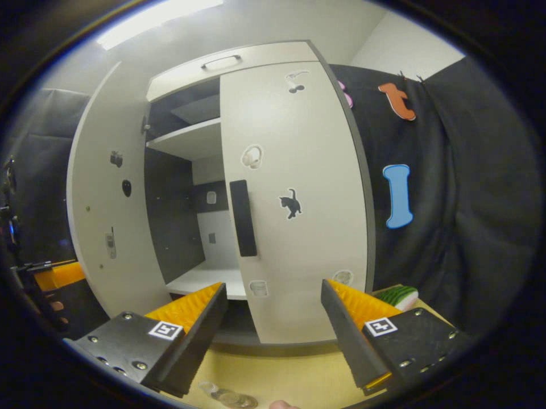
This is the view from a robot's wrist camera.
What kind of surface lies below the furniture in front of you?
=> It is a light, yellowish wood-coloured surface.
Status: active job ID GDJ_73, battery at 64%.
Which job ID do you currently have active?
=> The active job ID is GDJ_73.
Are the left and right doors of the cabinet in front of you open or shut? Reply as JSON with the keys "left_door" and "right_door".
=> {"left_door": "open", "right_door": "shut"}
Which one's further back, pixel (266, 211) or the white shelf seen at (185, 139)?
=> It would be the white shelf seen at (185, 139).
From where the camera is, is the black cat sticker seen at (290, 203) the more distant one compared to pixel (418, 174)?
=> No.
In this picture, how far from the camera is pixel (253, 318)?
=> 13.4 inches from the camera.
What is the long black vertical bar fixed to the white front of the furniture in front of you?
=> a door handle
